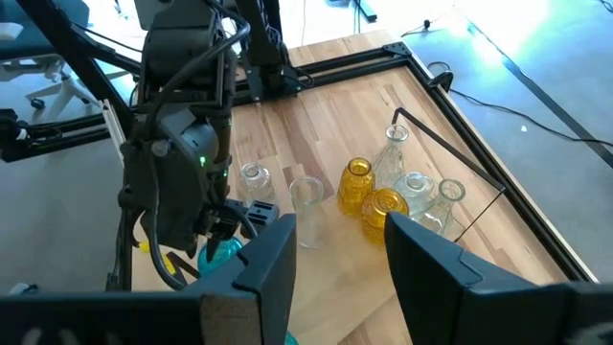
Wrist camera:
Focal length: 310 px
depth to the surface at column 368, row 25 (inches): 92
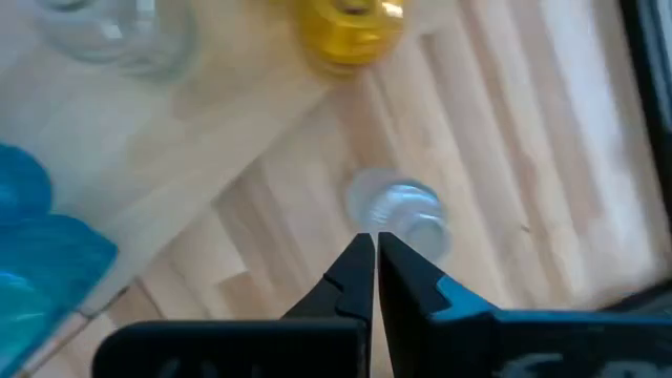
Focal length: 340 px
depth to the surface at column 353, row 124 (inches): 12
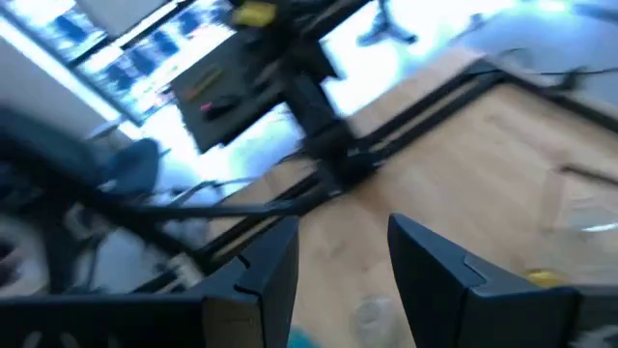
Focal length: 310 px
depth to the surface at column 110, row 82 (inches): 107
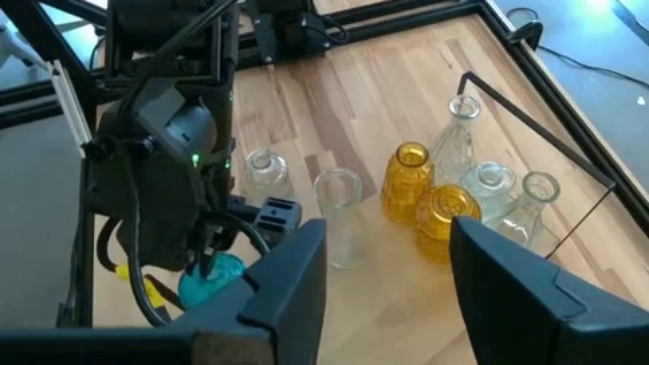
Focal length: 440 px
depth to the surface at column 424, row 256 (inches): 21
